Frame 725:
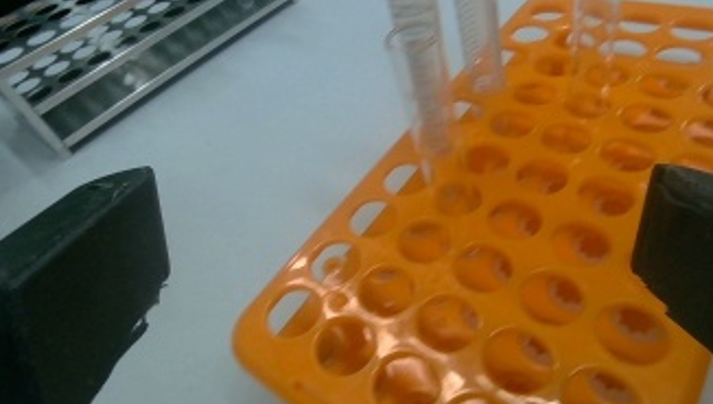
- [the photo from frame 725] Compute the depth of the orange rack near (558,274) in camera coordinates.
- 14.5 centimeters.
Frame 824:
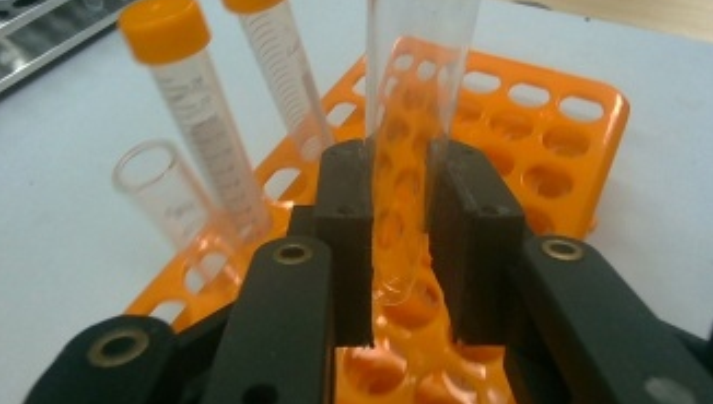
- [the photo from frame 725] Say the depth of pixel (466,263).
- 15.7 centimeters.
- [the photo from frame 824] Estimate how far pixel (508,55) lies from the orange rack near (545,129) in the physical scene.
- 12.9 centimeters.
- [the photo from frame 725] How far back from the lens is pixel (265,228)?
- 25.5 centimeters.
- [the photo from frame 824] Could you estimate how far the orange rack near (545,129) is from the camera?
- 19.0 centimeters.
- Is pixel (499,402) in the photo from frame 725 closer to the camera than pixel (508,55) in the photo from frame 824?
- Yep.
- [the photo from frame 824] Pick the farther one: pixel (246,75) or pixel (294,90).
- Pixel (246,75).
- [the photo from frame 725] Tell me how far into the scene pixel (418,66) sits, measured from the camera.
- 16.6 centimeters.
